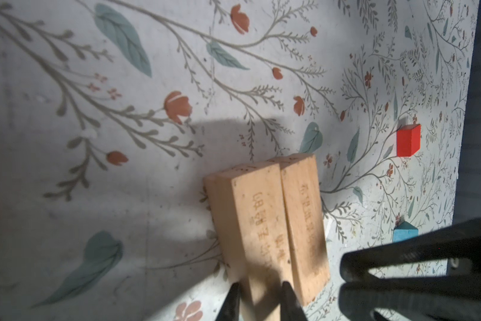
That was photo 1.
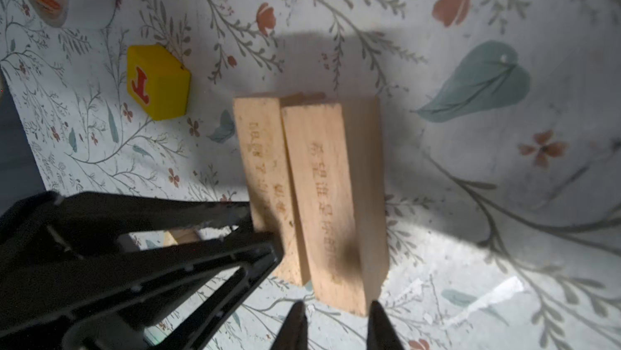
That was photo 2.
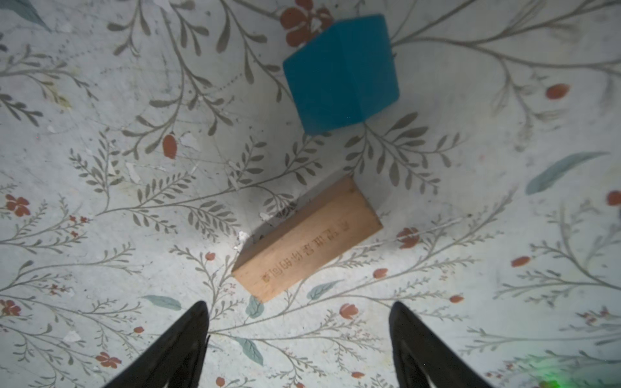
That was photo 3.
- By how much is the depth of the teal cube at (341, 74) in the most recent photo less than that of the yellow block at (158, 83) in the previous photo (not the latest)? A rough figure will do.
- 8 centimeters.
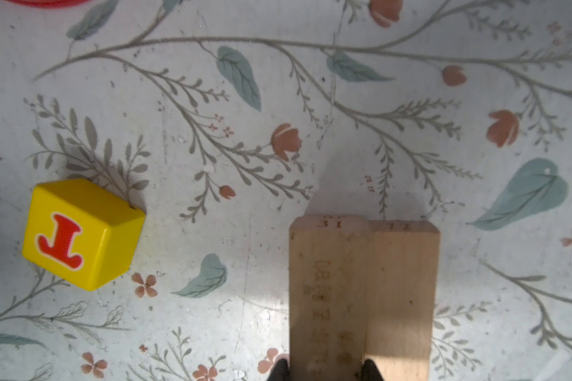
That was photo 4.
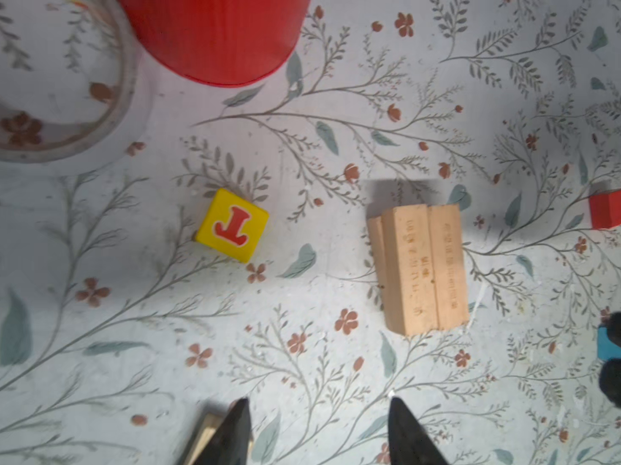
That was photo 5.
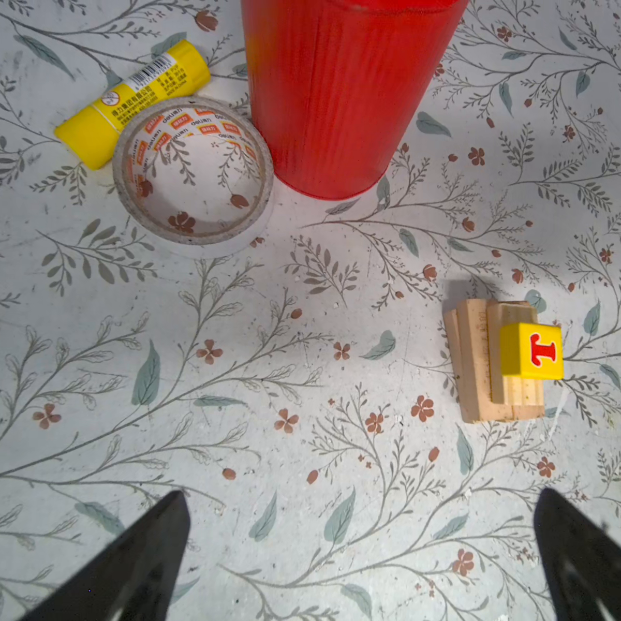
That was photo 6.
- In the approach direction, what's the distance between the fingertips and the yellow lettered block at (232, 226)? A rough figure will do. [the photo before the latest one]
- Around 8 centimeters.
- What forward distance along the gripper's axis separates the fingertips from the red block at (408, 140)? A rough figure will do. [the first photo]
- Around 16 centimeters.
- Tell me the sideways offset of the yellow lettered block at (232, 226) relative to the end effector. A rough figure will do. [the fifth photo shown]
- Left by 4 centimeters.
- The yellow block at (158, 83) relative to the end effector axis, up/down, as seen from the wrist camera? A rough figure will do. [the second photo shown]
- Up by 5 centimeters.
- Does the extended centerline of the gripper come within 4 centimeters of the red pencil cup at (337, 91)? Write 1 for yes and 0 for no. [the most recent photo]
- 0
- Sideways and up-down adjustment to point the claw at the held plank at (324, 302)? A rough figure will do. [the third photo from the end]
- Right by 0 centimeters, up by 3 centimeters.
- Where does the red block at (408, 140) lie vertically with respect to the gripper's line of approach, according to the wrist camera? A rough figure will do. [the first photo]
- Up by 2 centimeters.
